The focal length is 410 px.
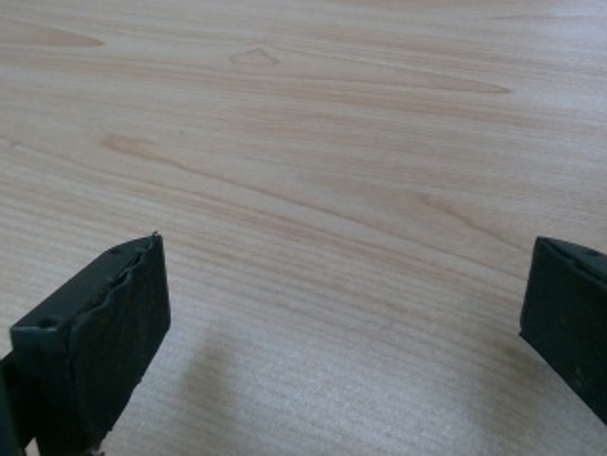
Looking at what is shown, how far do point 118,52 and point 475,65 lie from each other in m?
0.155

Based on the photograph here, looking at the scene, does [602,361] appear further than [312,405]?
No

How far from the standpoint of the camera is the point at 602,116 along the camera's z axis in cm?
14.7

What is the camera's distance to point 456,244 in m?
0.123

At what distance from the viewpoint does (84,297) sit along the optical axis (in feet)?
0.214

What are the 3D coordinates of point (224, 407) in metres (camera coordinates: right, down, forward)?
(-0.020, 0.045, 0.103)

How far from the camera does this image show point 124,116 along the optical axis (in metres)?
0.163

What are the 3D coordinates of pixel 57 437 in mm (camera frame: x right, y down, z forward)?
(-36, 31, 61)

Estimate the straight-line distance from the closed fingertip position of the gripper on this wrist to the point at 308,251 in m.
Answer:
0.016

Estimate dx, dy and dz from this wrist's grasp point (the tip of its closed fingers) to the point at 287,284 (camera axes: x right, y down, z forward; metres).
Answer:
(-0.015, 0.010, 0.008)

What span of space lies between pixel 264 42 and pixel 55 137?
0.094m

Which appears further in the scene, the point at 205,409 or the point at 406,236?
the point at 406,236

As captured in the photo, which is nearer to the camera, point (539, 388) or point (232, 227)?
point (539, 388)

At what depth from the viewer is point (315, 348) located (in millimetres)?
110

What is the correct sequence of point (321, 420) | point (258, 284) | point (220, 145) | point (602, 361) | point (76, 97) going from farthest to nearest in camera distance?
point (76, 97) → point (220, 145) → point (258, 284) → point (321, 420) → point (602, 361)

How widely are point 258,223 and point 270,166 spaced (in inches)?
0.93

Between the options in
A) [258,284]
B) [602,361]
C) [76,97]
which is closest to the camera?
[602,361]

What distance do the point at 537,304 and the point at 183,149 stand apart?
0.123m

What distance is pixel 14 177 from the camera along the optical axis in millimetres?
149

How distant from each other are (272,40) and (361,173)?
85 millimetres

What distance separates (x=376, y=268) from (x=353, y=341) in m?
0.023

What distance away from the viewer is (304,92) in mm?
163

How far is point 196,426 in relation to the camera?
0.101 meters

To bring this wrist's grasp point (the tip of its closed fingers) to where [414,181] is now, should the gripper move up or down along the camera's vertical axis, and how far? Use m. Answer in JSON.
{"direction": "up", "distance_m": 0.022}

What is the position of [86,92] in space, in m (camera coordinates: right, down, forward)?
(-0.091, -0.057, 0.173)

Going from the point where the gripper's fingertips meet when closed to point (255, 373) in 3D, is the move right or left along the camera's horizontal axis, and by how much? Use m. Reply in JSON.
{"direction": "left", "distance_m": 0.023}

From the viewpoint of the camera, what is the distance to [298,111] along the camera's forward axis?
0.158 meters
